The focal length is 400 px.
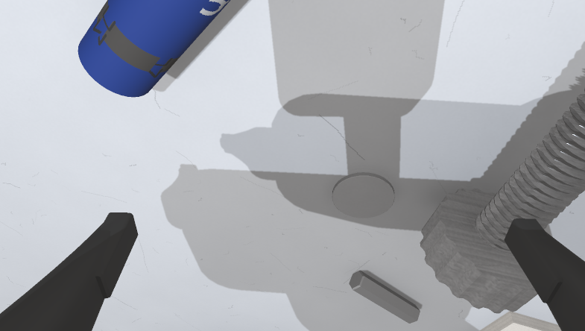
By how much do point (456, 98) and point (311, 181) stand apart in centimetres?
5.6

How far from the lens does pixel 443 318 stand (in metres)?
0.200

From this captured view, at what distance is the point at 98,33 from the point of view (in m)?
0.094

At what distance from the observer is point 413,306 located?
18.9 cm

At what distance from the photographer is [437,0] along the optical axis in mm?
99

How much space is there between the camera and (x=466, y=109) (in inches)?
4.66

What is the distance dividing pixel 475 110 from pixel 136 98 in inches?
4.17

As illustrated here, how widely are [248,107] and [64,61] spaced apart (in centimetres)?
5.8

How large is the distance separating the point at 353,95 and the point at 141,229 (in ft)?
0.377

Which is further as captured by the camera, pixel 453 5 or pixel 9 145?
pixel 9 145

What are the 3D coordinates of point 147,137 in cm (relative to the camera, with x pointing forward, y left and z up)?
(14.0, 5.1, 1.0)

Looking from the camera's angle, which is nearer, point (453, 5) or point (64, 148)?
point (453, 5)

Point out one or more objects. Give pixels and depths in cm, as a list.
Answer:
- bolt [529,193]: 10.7 cm

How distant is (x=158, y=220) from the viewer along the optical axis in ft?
0.561

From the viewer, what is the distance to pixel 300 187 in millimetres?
148

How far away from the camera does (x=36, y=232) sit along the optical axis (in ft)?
0.615

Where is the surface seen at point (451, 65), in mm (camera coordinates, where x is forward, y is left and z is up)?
(110, -44, 28)
